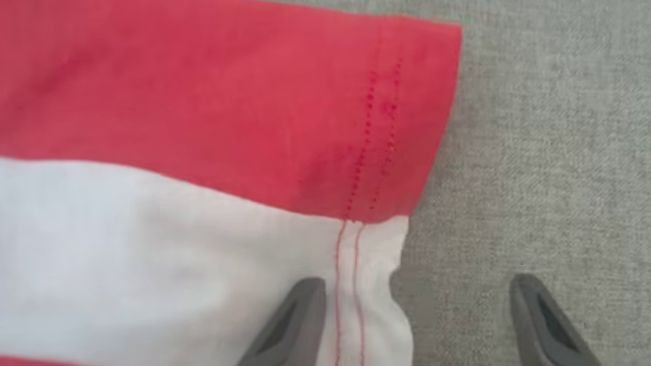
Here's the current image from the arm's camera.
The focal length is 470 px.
**What distance separates the spot at (526, 167) from the camera in metres? Round it. Tell me briefly.**
Approximately 0.12 meters.

**What distance separates the spot at (623, 145) from the spot at (407, 61) in metres? Round it. Tell me briefly.**
Around 0.06 meters, point to point.

**Give me the range from the camera to the spot at (582, 105). In metres, please. Round it. Tell me briefly.**
0.12 meters, roughly.

